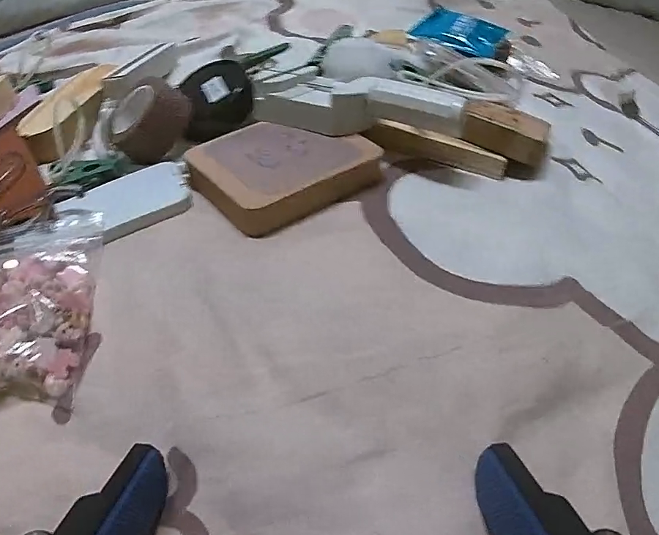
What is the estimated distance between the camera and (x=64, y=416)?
0.380 ft

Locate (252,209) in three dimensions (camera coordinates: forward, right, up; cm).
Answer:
(17.0, -2.9, 2.2)

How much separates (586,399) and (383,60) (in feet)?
0.656

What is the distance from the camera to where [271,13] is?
360 millimetres

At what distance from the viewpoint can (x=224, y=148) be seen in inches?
7.89

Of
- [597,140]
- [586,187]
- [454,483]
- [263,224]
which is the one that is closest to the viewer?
[454,483]

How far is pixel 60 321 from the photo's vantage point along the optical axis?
0.141m

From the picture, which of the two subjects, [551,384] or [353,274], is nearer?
[551,384]

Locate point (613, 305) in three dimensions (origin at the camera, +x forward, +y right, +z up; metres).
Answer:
(0.159, 0.117, -0.012)

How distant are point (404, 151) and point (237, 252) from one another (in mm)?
105

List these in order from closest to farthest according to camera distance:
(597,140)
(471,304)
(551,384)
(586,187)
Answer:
(551,384) < (471,304) < (586,187) < (597,140)

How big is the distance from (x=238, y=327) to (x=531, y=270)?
11.5cm

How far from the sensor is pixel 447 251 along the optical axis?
6.81 inches

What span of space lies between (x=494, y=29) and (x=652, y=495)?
1.097ft

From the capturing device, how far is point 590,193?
0.714 feet

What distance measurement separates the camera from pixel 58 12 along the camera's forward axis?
0.500 meters

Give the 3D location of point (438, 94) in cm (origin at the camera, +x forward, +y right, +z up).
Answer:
(19.3, 4.9, 8.1)

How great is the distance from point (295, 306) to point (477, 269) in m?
0.071

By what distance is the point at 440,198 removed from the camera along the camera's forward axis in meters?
0.199

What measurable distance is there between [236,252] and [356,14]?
1.015ft

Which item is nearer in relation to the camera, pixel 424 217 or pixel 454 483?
pixel 454 483

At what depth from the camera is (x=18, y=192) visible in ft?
0.579

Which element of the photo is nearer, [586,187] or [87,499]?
[87,499]
